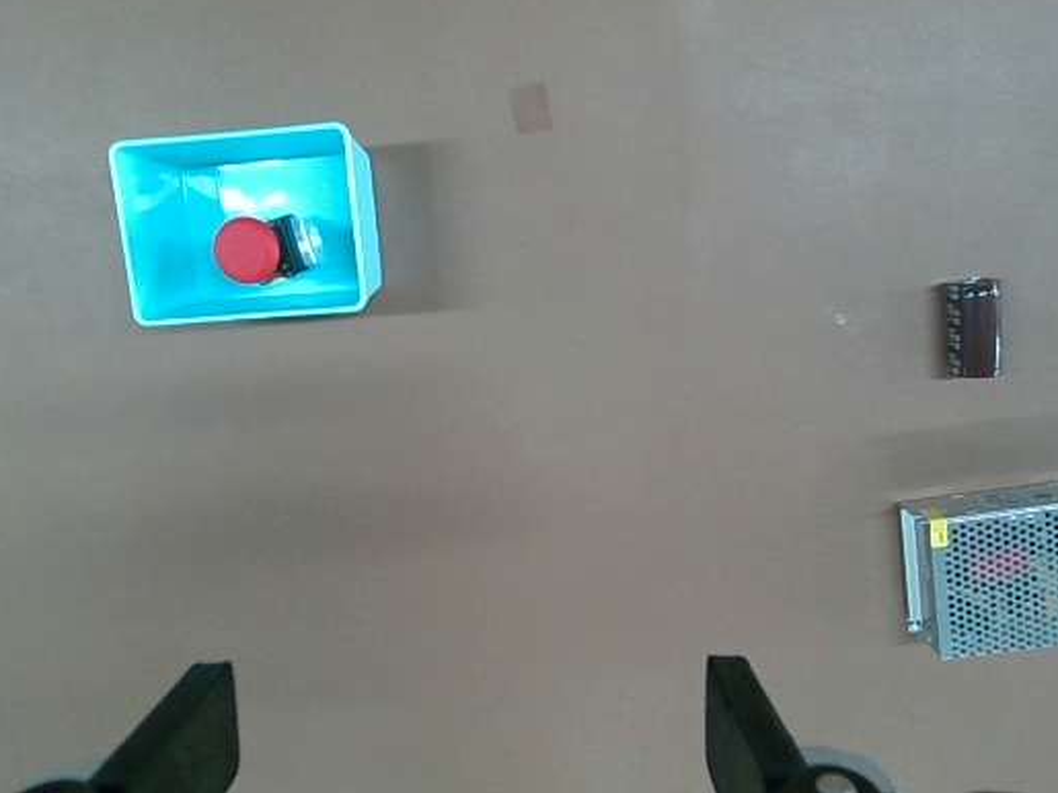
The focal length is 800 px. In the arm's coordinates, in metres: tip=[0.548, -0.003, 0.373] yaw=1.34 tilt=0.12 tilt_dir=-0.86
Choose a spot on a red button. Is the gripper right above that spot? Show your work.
Red button: at (247, 253)
Where the gripper would land: (551, 363)
Gap right in the picture ≈ -0.174 m
Gap up in the picture ≈ 0.079 m
Picture right, in the arm's axes = (cos(yaw), sin(yaw)) = (cos(1.34), sin(1.34)) = (0.229, 0.973)
Picture up, in the arm's axes = (-sin(yaw), cos(yaw)) = (-0.973, 0.229)
Move = gap right × picture right + gap up × picture up = -0.174 × (0.229, 0.973) + 0.079 × (-0.973, 0.229) = (-0.117, -0.151) m
Goal = tip + move = (0.548, -0.003) + (-0.117, -0.151) = (0.431, -0.154) m
Distance to move = √((-0.117)² + (-0.151)²) = 0.191 m
Lined up (within 0.02 m)? 0.191 ≥ 0.02, so no
